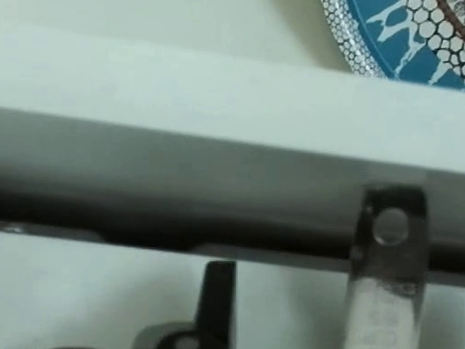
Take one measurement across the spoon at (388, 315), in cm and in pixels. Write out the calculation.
Actual size ~ 1.7 cm
Edges: (346, 311), (422, 319)
Apparent size = sqrt((422 - 346)**2 + (319 - 311)**2) = 76 px
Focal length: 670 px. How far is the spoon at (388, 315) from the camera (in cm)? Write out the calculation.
Distance from the camera = focal length * actual size / apparent size = 670 * 1.7 / 76 = 15.0 cm
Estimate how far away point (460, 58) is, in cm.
54.5
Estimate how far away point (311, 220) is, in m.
0.19
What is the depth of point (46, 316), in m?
0.17
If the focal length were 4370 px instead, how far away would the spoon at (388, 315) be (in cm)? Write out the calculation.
Distance from the camera = focal length * actual size / apparent size = 4370 * 1.7 / 76 = 97.8 cm
